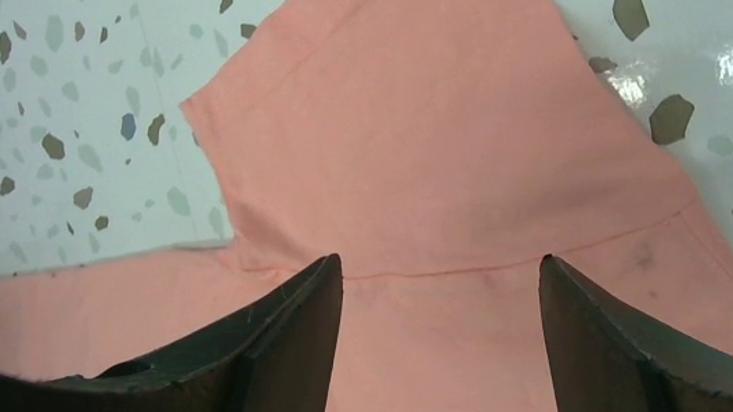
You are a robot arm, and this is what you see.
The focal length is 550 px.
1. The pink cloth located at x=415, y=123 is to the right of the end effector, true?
no
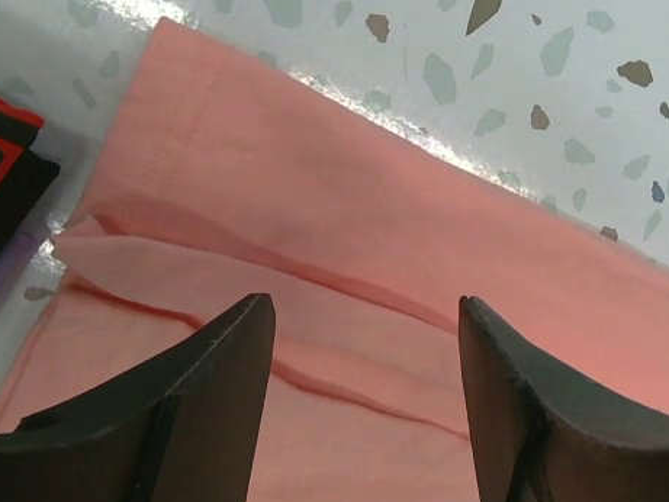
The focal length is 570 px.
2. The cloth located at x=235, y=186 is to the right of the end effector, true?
no
